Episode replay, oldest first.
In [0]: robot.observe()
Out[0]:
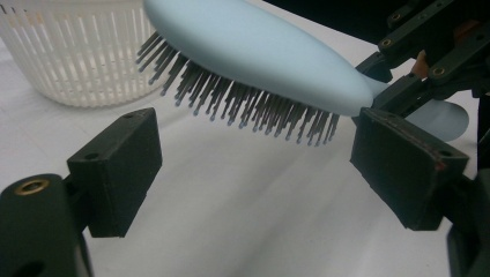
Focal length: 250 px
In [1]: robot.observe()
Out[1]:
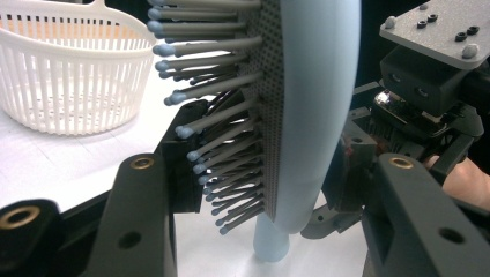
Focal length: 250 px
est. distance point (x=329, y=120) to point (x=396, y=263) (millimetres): 38
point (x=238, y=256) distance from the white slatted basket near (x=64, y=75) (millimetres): 207
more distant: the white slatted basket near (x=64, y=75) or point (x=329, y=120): white slatted basket near (x=64, y=75)
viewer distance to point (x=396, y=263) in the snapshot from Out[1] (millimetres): 60
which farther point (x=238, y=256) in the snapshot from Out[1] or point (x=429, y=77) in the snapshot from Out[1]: point (x=238, y=256) in the snapshot from Out[1]
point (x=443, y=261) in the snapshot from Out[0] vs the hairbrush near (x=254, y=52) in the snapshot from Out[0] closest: hairbrush near (x=254, y=52) in the snapshot from Out[0]
